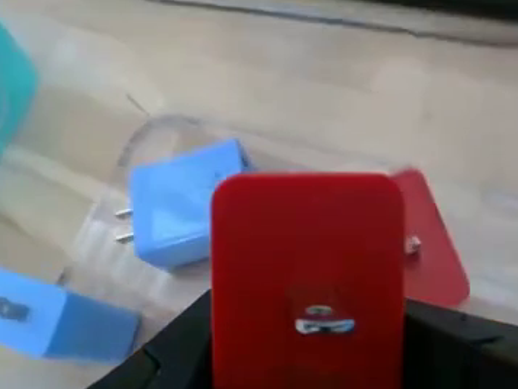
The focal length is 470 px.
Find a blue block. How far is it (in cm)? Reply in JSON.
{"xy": [73, 327], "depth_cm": 18.4}
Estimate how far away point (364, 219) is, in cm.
6.8
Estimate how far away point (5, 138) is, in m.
0.310
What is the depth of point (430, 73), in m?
0.227
